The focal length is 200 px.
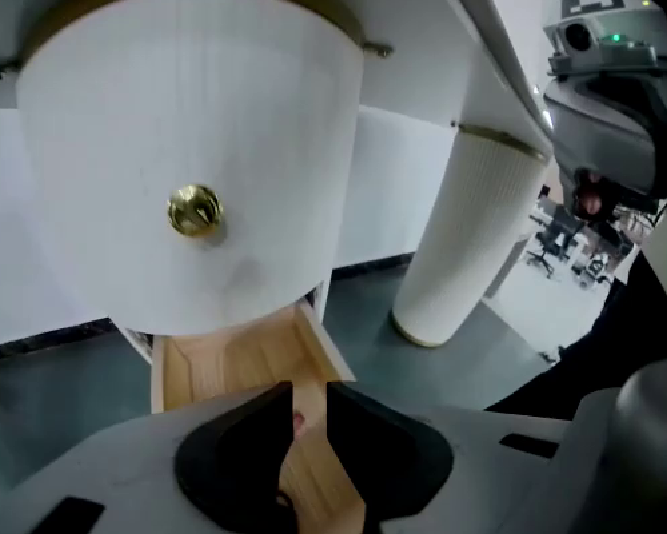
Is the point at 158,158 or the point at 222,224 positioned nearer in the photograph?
the point at 158,158

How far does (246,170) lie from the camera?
0.097 m

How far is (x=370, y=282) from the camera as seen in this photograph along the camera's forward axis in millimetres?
1042

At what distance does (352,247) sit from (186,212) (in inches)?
33.97

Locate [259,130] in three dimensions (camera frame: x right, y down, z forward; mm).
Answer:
(-35, -71, 89)

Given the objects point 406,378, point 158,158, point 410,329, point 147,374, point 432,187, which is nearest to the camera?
point 158,158

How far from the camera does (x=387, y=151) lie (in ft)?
2.332

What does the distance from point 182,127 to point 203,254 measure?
0.071 m

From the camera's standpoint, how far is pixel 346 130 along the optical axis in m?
0.139

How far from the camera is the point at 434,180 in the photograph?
897mm

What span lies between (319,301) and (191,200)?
0.794ft

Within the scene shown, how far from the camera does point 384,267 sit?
1156 mm

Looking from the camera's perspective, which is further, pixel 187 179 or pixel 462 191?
pixel 462 191

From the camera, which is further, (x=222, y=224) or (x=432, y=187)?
(x=432, y=187)

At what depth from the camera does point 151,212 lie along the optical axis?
0.078 metres

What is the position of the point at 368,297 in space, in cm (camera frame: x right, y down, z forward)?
(17.0, 14.1, 95.7)

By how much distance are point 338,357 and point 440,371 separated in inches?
27.80

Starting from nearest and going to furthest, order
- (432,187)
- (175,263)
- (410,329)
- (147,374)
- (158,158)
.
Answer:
(158,158) → (175,263) → (147,374) → (410,329) → (432,187)

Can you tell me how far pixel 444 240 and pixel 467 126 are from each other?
323 mm

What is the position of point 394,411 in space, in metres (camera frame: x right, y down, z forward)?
(0.024, 0.053, 0.064)

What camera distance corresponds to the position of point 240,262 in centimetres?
12.7

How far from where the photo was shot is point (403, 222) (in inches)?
38.43

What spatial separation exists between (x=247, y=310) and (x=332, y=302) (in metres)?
0.746
